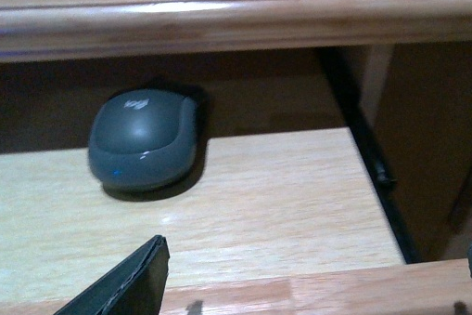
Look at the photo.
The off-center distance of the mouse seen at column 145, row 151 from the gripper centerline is 0.075 m left.
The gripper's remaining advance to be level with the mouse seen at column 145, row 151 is 0.081 m.
